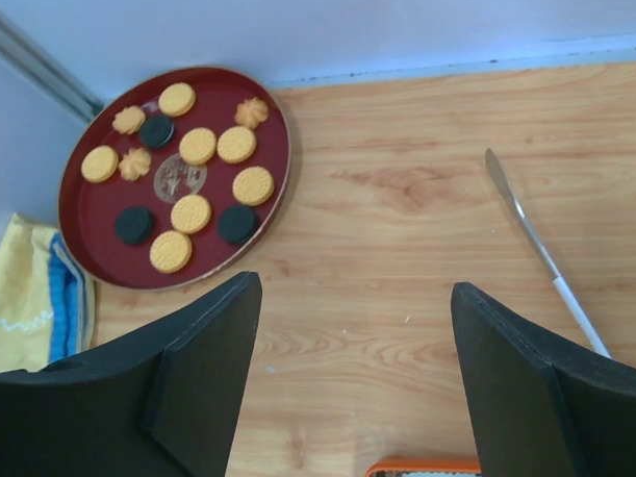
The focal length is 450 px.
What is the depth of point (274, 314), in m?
0.472
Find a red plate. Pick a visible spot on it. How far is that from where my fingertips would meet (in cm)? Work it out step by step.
Where the fingertips would meet: at (354, 288), depth ≈ 14.9 cm
Red plate: at (93, 203), depth ≈ 56.5 cm
Forward = object depth − fingertip depth = 56.5 − 14.9 = 41.6 cm
Right of the fingertips ≈ -33.3 cm
Down from the fingertips ≈ -5.4 cm
Straight-line distance = √(forward² + right² + down²) = √(41.6² + (-33.3)² + (-5.4)²) = 53.6 cm
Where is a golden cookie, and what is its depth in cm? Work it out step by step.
Pixel: (255, 182)
Edge pixels: (232, 186), (274, 186)
Size in pixels = 274 − 232 = 42 px
Physical size ≈ 5.1 cm
Distance = focal length × physical size ÷ size in pixels = 450 × 5.1 ÷ 42 = 54.6 cm
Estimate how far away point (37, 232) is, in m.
0.526
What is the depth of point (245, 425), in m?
0.436
